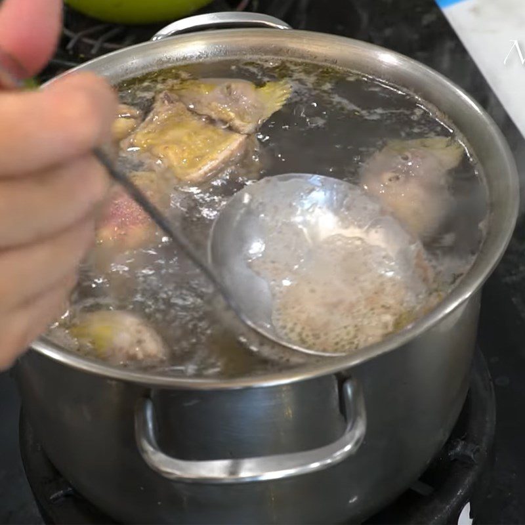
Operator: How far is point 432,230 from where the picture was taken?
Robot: 540 mm
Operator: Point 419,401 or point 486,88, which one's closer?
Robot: point 419,401
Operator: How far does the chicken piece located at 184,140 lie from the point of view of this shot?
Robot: 586 mm
